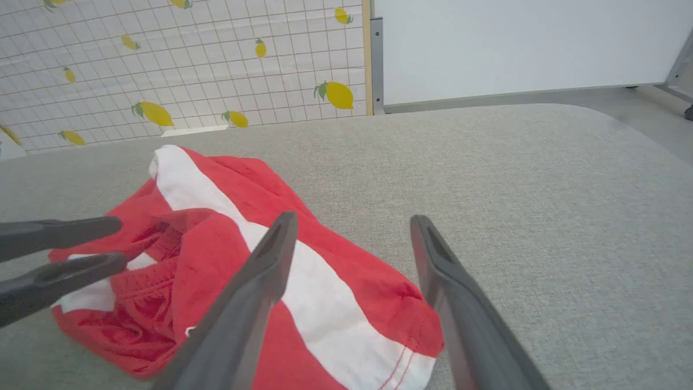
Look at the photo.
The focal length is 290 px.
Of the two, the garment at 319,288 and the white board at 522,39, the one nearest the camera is the garment.
